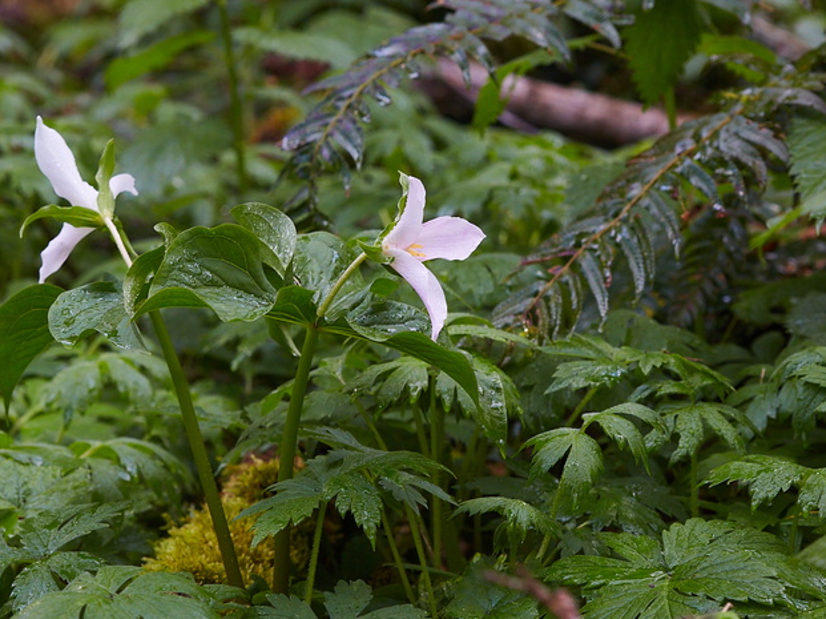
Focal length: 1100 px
d(the plant stem @ x=189, y=427, the trillium leaf @ x=213, y=274) (meters): 0.10
depth at the trillium leaf @ x=213, y=274 (meters): 0.49
the white trillium flower @ x=69, y=192 depth value (meters): 0.53
the plant stem @ x=189, y=427 or the point at x=716, y=137 farther away: point at x=716, y=137
the point at x=383, y=478 depth (from camera) (meters): 0.51
